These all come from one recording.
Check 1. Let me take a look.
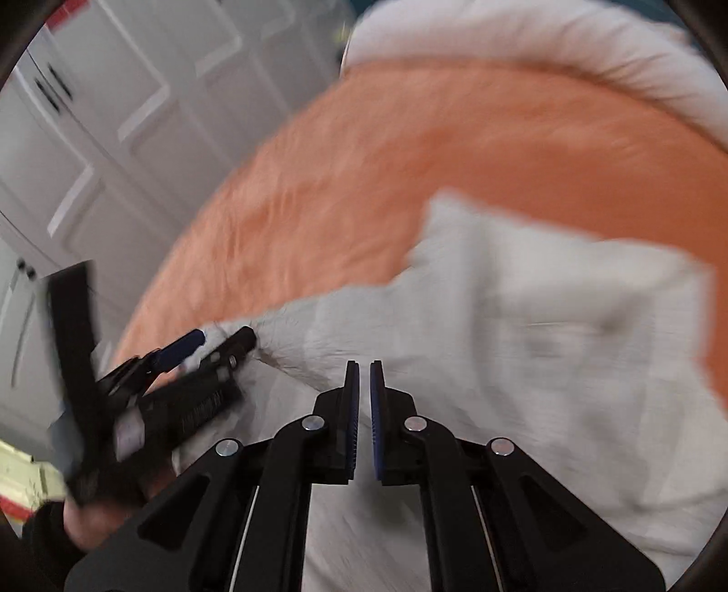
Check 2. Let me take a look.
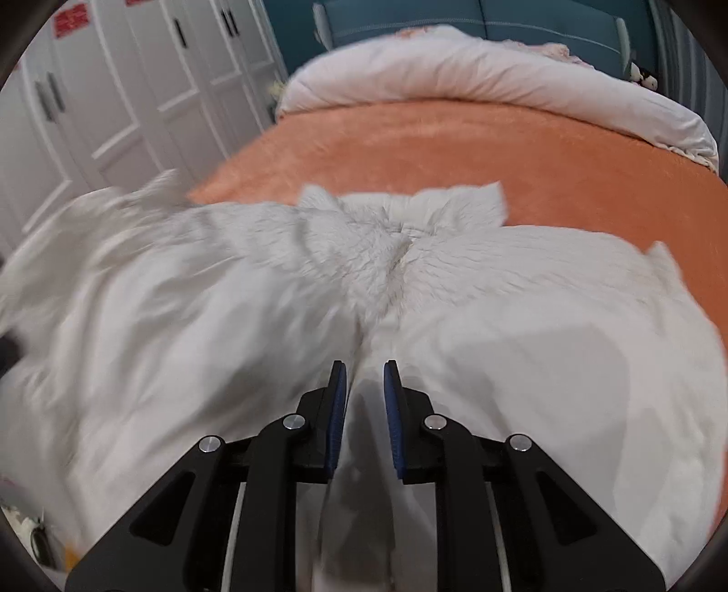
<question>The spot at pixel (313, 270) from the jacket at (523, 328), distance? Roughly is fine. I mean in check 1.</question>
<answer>roughly 17 cm</answer>
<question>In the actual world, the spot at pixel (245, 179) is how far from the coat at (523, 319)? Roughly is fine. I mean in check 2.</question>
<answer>Estimated: 55 cm.</answer>
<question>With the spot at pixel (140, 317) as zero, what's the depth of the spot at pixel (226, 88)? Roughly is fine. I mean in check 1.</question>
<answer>Roughly 44 cm farther from the camera.</answer>
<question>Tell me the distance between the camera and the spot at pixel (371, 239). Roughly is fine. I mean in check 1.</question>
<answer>It's roughly 23 cm from the lens.</answer>
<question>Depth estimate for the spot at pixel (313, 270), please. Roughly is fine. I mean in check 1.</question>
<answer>Roughly 24 cm from the viewpoint.</answer>
